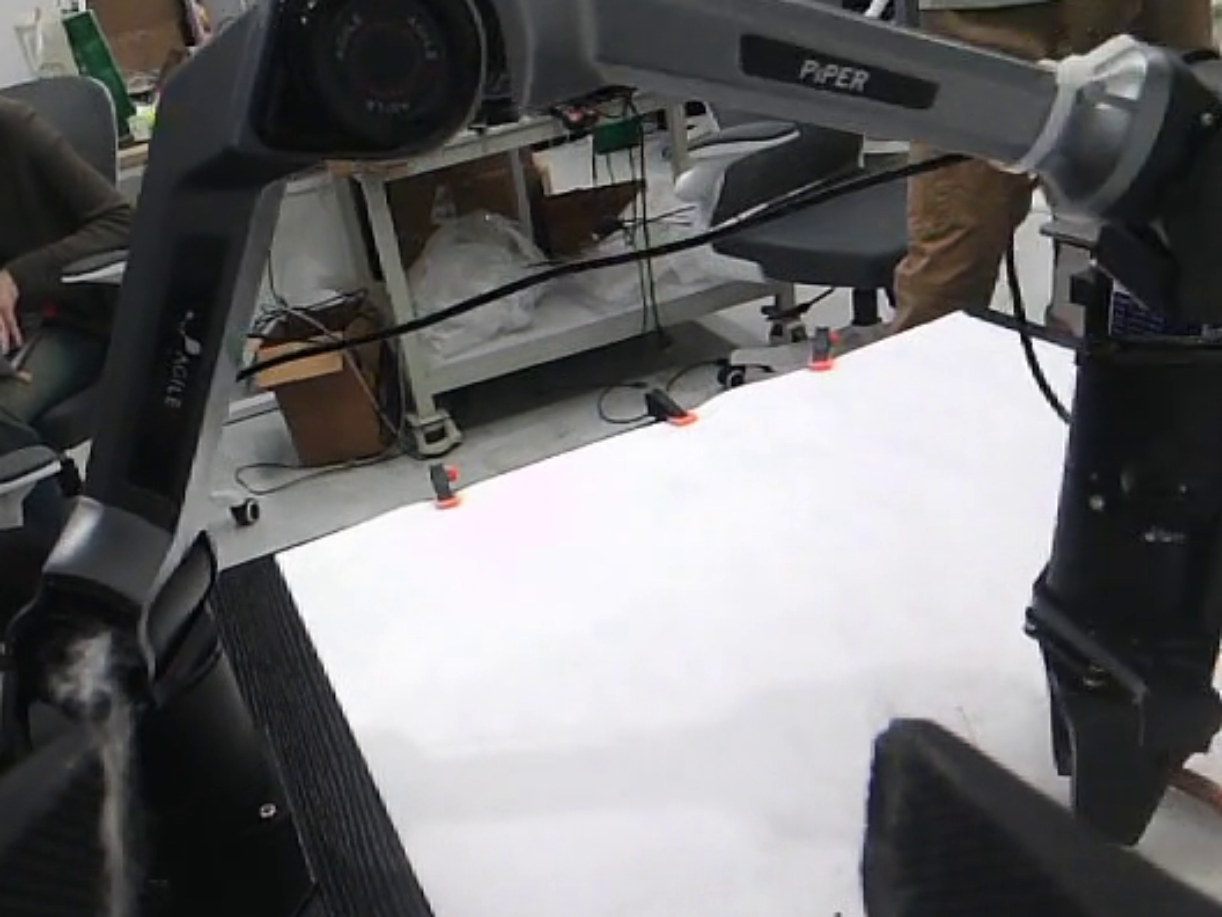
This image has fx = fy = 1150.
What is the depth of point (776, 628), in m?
0.66
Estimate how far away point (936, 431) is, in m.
0.83
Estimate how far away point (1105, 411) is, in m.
0.40
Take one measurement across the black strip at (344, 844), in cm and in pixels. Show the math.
Actual span ≈ 4.1 cm
Opposite edges: (311, 859), (392, 825)
Apparent span = sqrt((392 - 311)^2 + (859 - 825)^2) = 88 px
